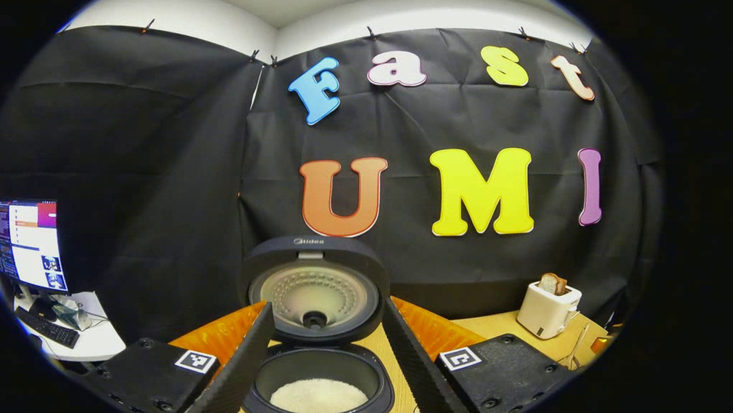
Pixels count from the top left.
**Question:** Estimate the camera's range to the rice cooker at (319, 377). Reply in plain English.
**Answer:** Maybe 29.6 cm.

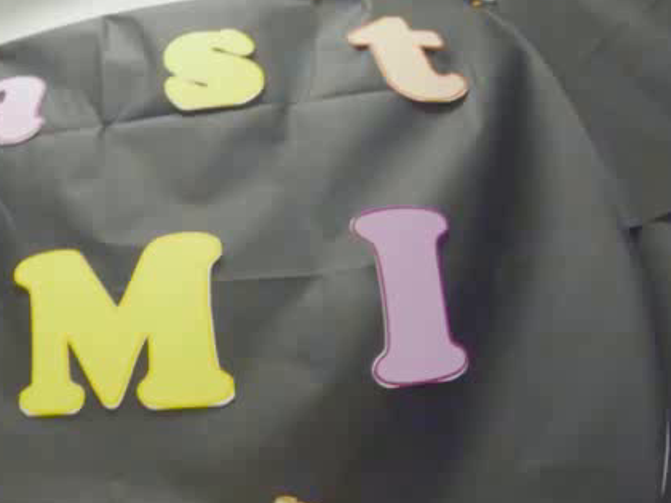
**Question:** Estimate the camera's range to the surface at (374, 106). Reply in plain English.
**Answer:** Maybe 95.0 cm.

